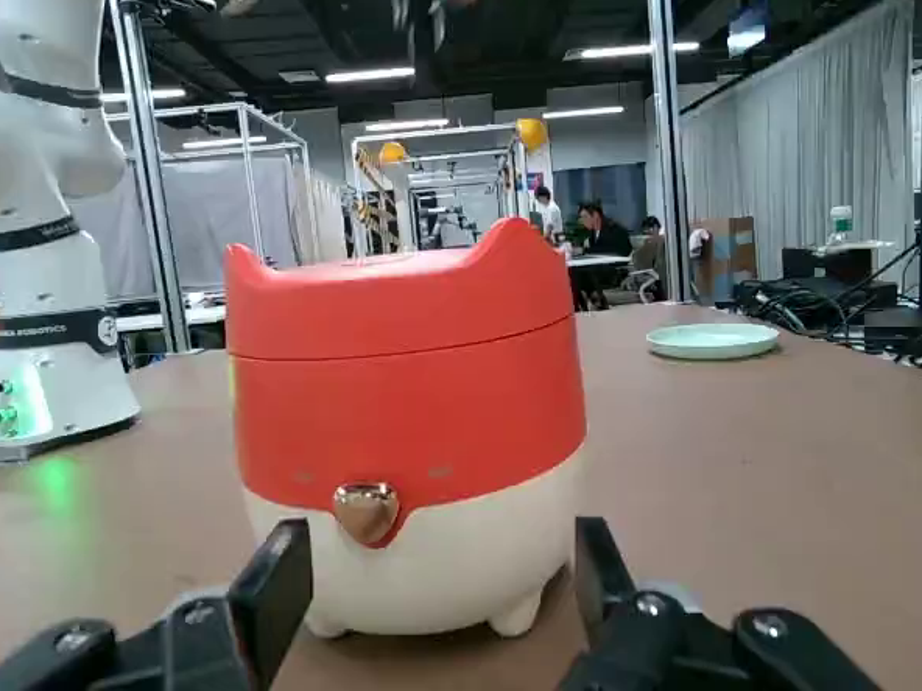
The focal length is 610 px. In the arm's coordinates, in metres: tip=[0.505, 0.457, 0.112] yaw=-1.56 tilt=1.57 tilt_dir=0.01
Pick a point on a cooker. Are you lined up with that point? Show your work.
Cooker: at (449, 428)
Going straight down, the gripper lands: below the picture
Offset right in the picture: about -0.003 m
Offset up in the picture: about 0.084 m
Picture right, in the arm's axes = (cos(yaw), sin(yaw)) = (cos(-1.56), sin(-1.56)) = (0.011, -1.000)
Picture up, in the arm's axes = (-sin(yaw), cos(yaw)) = (1.000, 0.011)
Move = offset right * picture right + offset up * picture up = -0.003 * (0.011, -1.000) + 0.084 * (1.000, 0.011) = (0.084, 0.004) m
New position = tip + move = (0.505, 0.457) + (0.084, 0.004) = (0.589, 0.461) m
Distance to move = sqrt(0.084^2 + 0.004^2) = 0.084 m
Lined up (within 0.02 m)? 0.084 >= 0.02, so no
